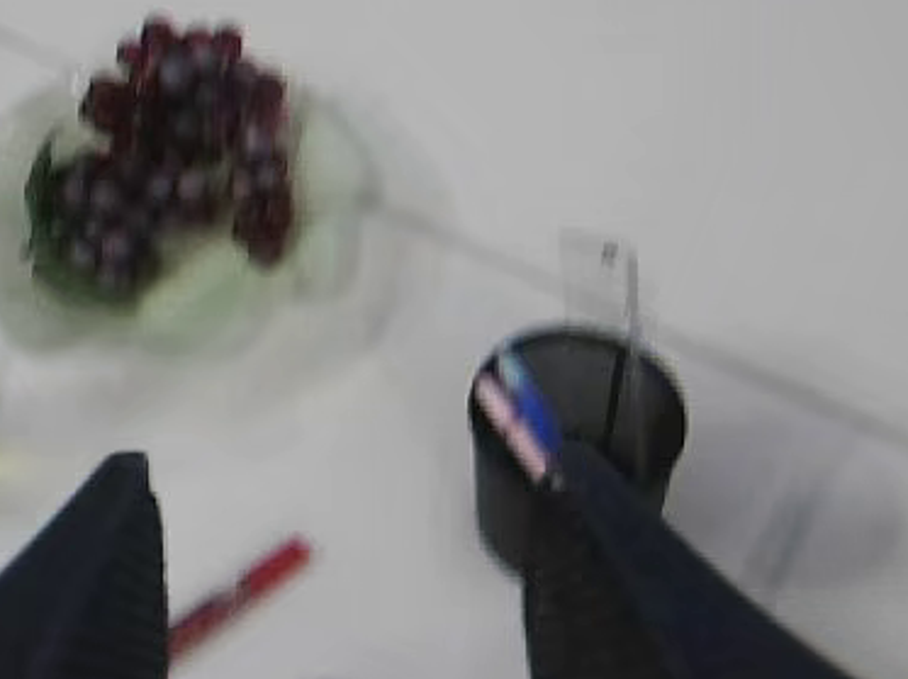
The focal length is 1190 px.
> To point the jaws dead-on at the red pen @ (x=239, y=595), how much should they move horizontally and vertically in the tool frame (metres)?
Left: 0.040 metres, down: 0.290 metres.
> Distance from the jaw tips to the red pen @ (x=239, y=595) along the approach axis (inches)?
Approx. 12.3 inches.
